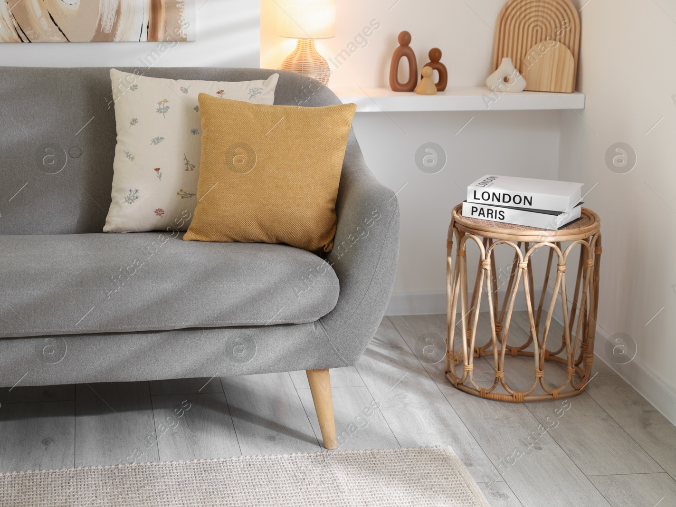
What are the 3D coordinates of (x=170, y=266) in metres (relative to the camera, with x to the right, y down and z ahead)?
(-0.39, 0.03, 1.67)

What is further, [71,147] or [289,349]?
[71,147]

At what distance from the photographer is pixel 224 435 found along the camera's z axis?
1.85 metres

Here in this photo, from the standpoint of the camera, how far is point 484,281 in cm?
261

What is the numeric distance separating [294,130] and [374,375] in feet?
2.66

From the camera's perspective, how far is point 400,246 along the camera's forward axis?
275 centimetres

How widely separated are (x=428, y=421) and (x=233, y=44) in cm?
140

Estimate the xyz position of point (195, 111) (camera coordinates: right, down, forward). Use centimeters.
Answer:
(-41, -40, 201)

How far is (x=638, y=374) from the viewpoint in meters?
2.12

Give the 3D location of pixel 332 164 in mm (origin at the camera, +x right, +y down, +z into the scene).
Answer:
(-15, -236, 1877)

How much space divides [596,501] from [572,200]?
0.78m

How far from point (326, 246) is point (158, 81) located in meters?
0.70

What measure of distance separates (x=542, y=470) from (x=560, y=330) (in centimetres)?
93

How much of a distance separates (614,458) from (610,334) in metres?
0.62

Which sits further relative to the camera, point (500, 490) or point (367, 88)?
point (367, 88)

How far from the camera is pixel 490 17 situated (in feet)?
8.53

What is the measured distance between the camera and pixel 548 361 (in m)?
2.32

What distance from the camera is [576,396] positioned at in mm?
2088

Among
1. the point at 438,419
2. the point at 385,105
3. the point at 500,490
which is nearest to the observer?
the point at 500,490

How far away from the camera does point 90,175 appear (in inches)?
82.8

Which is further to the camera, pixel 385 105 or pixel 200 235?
pixel 385 105

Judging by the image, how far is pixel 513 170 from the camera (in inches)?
107

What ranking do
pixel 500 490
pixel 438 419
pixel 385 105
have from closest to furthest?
pixel 500 490
pixel 438 419
pixel 385 105
